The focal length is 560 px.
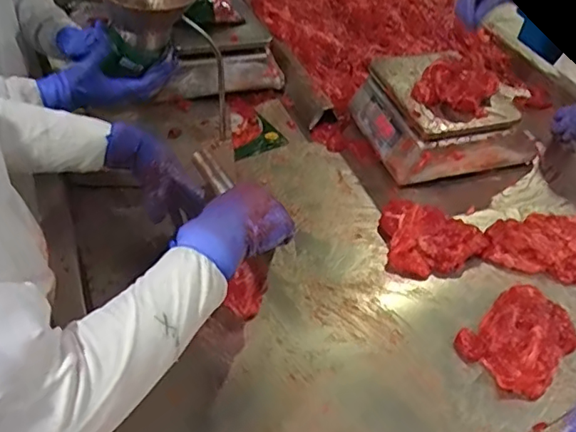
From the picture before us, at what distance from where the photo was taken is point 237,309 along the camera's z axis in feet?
2.225

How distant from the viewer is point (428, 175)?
0.932 m

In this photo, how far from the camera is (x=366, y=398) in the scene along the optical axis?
0.664 meters

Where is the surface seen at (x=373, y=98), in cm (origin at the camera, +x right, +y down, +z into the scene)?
(15.3, -20.9, 100.5)

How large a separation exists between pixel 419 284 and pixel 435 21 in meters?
0.742

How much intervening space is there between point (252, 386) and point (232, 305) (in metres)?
0.095

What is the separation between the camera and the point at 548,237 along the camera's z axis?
83.7cm

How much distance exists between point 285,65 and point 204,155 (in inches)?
22.16

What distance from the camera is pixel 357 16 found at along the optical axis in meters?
1.264

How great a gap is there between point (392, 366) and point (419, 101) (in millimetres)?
439

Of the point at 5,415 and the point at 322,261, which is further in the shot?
the point at 322,261

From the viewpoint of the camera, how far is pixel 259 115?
104.2cm

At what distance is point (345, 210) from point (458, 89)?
10.44 inches

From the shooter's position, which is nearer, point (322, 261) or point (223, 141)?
point (322, 261)

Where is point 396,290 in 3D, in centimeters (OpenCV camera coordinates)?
(15.0, 10.4, 78.6)

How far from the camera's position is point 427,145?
35.46 inches

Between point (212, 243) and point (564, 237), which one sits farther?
point (564, 237)

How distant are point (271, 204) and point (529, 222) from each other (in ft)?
1.579

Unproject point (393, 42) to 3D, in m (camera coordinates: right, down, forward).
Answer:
(0.228, -0.376, 1.225)

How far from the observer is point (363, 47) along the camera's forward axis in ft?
3.959

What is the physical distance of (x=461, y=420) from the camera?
2.135 feet

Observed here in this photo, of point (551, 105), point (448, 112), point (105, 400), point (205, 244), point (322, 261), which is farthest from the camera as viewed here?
point (551, 105)

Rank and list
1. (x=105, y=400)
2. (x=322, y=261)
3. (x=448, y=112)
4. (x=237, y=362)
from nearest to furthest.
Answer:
(x=105, y=400), (x=237, y=362), (x=322, y=261), (x=448, y=112)
